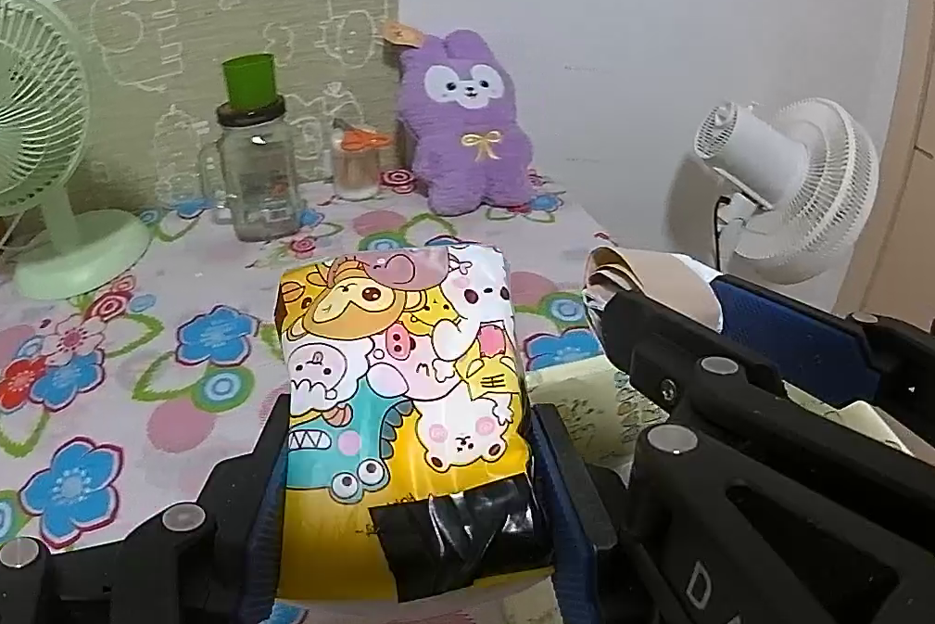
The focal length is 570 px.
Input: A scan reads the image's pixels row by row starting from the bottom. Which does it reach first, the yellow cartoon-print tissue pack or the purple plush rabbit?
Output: the yellow cartoon-print tissue pack
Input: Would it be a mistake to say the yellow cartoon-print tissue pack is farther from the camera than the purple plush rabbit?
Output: yes
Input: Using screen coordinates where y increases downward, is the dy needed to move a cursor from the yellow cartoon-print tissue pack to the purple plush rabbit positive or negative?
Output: negative
